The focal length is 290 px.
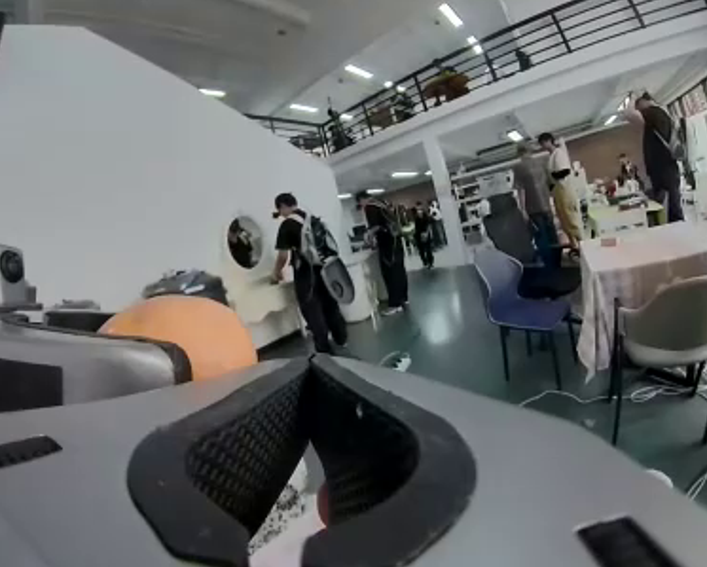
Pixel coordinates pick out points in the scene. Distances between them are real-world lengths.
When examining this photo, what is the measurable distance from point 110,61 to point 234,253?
2.268m

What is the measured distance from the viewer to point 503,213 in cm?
219.2

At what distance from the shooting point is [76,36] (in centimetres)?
122.8

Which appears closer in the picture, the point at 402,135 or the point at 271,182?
the point at 271,182

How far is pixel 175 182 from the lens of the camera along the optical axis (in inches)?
84.55

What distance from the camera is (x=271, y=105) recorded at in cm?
607.5

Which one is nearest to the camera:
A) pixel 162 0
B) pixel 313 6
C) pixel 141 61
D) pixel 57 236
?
pixel 57 236

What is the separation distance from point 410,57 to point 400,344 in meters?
6.469

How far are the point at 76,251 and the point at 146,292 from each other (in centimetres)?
70.3

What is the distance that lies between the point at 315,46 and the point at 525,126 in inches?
183.67

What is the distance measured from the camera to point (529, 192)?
3.053 metres

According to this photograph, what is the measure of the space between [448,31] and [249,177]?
5820 mm

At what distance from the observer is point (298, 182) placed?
3.459m

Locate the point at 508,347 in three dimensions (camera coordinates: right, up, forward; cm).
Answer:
(118.4, -51.8, 215.3)

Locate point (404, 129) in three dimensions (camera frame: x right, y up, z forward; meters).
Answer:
(0.963, 2.616, 4.529)

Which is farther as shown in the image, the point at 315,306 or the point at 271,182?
the point at 271,182

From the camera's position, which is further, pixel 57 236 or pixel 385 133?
pixel 385 133

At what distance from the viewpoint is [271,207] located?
3.093m

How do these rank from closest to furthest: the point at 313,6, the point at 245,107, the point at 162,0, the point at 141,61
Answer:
the point at 141,61 → the point at 162,0 → the point at 313,6 → the point at 245,107

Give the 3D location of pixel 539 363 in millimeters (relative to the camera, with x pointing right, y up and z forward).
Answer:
(1239, -565, 1829)

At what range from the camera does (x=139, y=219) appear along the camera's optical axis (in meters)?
1.898

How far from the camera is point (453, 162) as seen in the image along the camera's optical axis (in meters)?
6.100

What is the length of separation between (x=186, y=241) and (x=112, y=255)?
64.9cm
